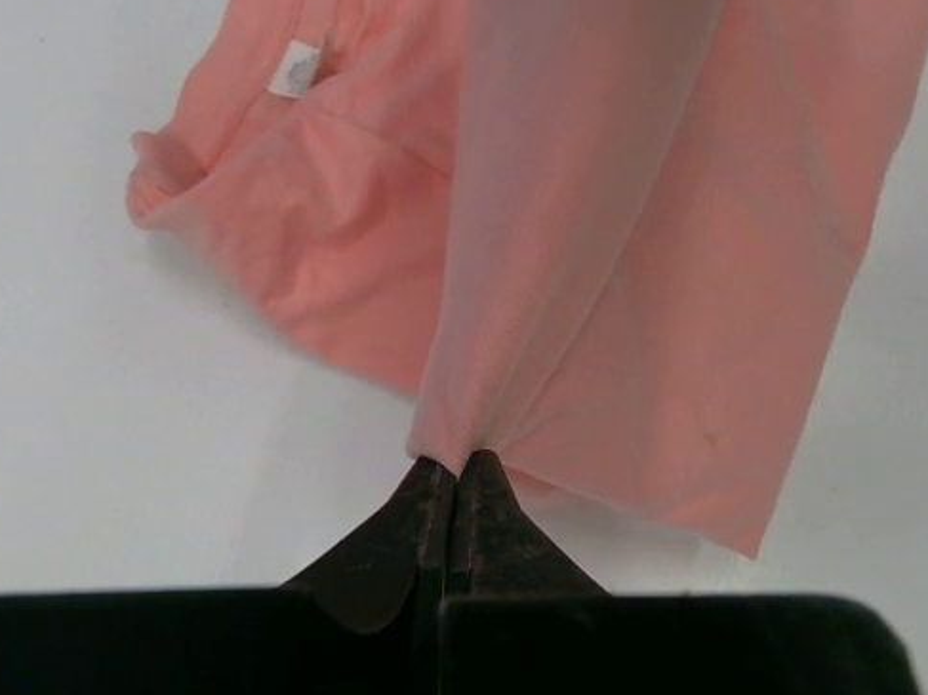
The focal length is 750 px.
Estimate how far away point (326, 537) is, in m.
0.285
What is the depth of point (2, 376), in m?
0.287
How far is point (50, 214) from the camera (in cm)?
29.2
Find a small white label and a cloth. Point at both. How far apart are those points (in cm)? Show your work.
Small white label: at (302, 61), depth ≈ 29.8 cm
Cloth: at (542, 166), depth ≈ 15.2 cm
Difference in the image plane ≈ 12.1 cm
Depth difference = 29.8 - 15.2 = 14.6 cm
Total distance = √(difference in the image plane² + depth difference²) = √(12.1² + 14.6²) = 19.0 cm
